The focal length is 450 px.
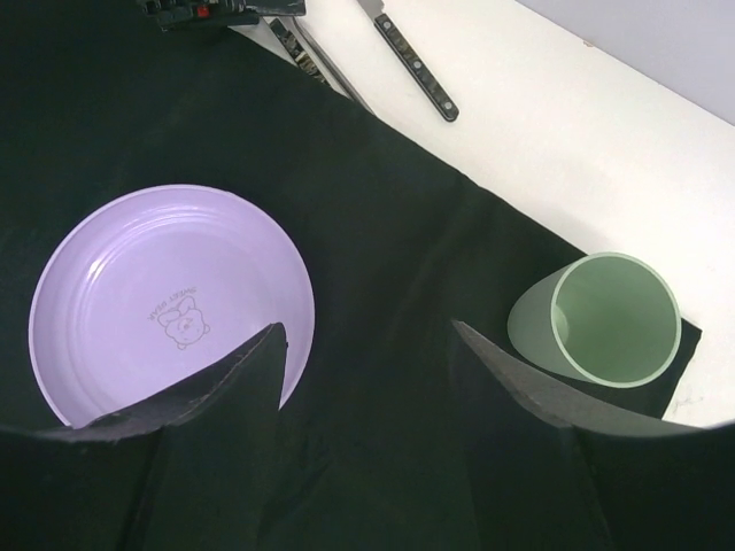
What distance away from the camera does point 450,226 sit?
0.36 m

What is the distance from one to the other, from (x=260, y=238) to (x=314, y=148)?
0.296 feet

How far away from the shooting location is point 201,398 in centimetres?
8.6

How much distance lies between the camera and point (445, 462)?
13.01 inches

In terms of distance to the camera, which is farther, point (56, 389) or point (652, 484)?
point (56, 389)

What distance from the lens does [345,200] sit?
1.190 ft

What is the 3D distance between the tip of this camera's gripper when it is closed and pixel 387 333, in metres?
0.20

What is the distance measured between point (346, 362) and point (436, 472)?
0.344ft

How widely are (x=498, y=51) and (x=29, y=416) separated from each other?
0.48 meters

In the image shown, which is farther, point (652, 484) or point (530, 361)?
point (530, 361)

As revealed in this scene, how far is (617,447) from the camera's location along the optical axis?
0.155 ft

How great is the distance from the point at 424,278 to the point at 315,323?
9.2 centimetres

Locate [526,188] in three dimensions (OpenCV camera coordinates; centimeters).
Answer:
(13.4, -7.9, 38.0)

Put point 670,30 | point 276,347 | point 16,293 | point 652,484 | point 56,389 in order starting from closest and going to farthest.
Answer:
point 652,484 < point 276,347 < point 56,389 < point 16,293 < point 670,30

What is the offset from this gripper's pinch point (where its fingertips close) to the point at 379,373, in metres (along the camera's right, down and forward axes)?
(0.010, 0.052, 0.190)

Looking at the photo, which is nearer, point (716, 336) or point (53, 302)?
point (53, 302)

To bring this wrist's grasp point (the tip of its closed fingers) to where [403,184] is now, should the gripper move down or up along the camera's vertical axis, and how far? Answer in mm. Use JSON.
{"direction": "up", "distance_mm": 97}

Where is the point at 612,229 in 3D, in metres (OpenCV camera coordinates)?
(0.207, -0.044, 0.378)

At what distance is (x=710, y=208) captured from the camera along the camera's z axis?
1.269 ft

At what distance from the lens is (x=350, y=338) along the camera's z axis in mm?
343

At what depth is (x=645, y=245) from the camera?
377 mm

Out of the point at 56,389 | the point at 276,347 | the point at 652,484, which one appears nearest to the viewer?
the point at 652,484

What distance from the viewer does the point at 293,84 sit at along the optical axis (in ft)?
1.24

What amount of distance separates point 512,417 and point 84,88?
0.43 m

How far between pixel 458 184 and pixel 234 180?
18.3cm

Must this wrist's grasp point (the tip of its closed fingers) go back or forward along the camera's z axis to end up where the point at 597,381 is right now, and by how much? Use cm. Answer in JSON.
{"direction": "forward", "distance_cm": 9.8}

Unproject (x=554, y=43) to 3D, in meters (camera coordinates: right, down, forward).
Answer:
(0.170, -0.218, 0.407)
